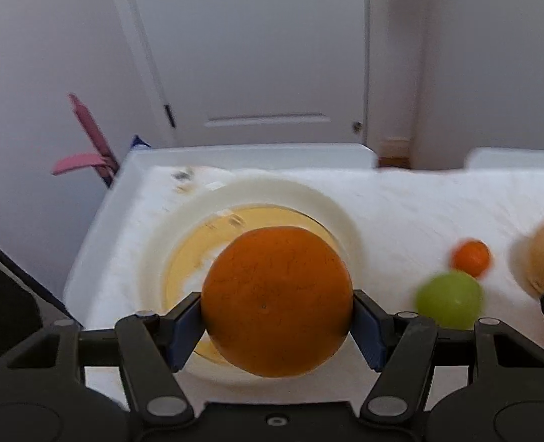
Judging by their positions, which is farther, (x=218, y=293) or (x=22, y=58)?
(x=22, y=58)

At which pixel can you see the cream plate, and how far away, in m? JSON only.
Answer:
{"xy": [346, 218], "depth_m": 0.320}

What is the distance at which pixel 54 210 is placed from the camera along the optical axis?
2.806ft

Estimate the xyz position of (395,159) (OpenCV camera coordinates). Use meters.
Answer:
(0.505, -0.253, 1.463)

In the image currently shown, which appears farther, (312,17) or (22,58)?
(312,17)

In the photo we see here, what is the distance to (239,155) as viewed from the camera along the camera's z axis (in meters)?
0.395

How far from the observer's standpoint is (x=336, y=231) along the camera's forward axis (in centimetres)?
33.2

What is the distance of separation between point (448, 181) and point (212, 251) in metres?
0.256

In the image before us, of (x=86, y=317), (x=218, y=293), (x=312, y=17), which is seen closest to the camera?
(x=218, y=293)

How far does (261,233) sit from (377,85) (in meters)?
1.240

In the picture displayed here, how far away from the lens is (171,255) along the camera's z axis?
1.119 ft

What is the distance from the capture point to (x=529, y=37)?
42.9 cm

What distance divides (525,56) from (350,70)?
2.570 ft

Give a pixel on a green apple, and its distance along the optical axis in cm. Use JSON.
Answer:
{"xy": [449, 298], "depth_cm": 24.5}

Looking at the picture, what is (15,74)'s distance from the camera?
67.0cm

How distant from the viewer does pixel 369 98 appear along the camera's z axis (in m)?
1.263

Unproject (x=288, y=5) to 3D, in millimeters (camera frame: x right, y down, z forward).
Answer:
(48, -670, 1025)

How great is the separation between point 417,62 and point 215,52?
69.2cm

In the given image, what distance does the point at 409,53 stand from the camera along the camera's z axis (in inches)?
43.29

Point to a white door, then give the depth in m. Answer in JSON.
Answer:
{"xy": [257, 8], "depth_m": 1.041}

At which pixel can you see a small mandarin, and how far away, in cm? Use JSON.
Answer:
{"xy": [473, 256], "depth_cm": 28.3}
